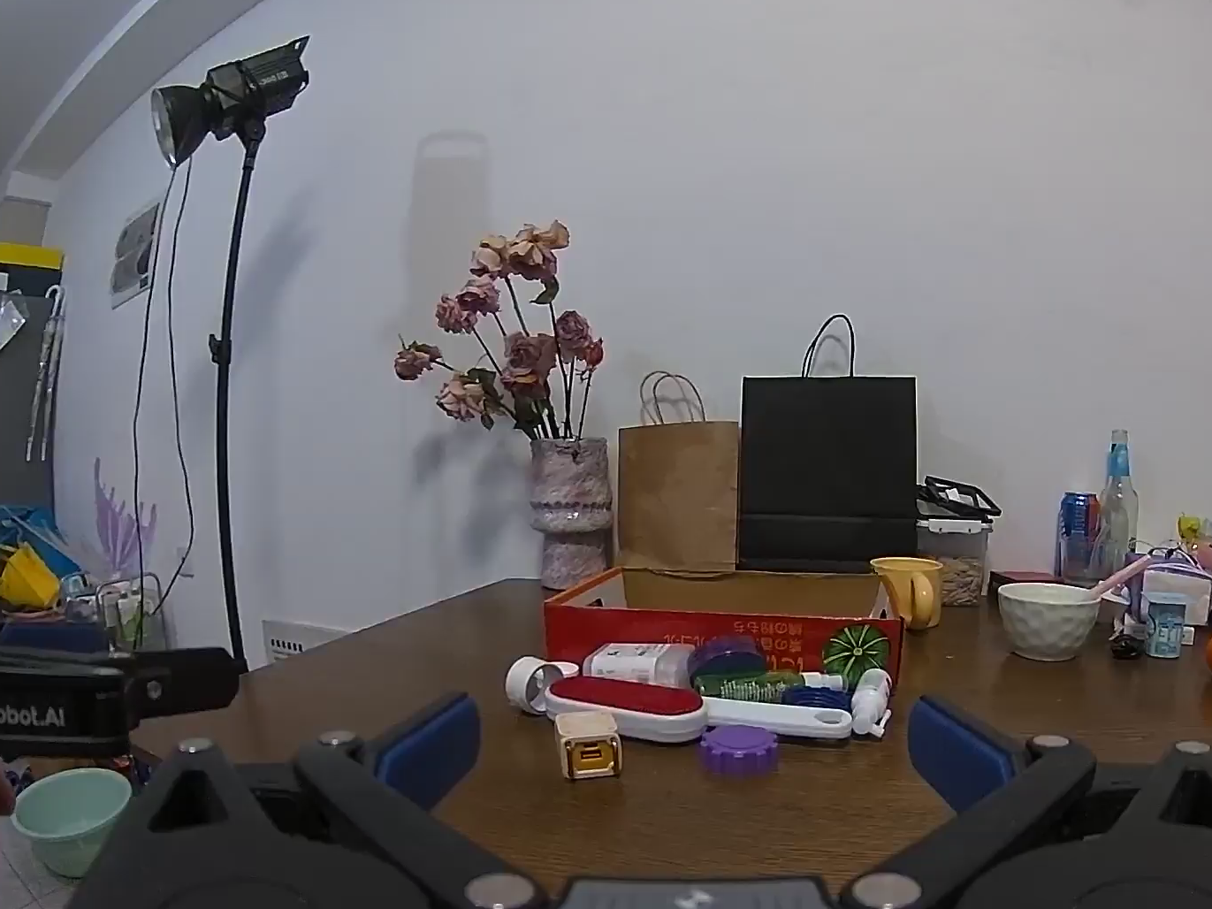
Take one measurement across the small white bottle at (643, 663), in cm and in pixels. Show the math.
True size ≈ 8.6 cm
Edges: (584, 661), (687, 665)
Apparent size = √((687 − 584)² + (665 − 661)²) = 103 px
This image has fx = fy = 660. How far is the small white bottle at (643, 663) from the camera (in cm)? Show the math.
Depth = focal length × true size / apparent size = 660 × 8.6 / 103 = 55.1 cm
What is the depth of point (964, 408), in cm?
95.3
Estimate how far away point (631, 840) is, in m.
0.339
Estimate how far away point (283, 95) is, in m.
0.841
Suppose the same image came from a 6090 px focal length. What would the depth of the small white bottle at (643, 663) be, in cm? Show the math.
Depth = focal length × true size / apparent size = 6090 × 8.6 / 103 = 508.5 cm
